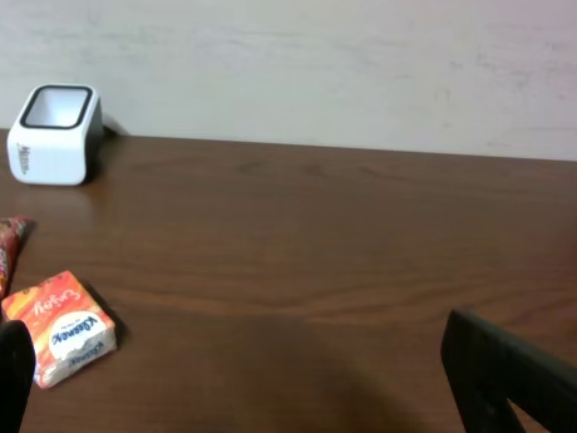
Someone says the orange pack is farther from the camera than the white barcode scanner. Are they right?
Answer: no
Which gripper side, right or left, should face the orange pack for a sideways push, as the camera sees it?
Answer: left
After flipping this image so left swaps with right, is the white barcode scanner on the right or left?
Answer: right
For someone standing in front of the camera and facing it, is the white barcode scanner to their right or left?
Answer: right
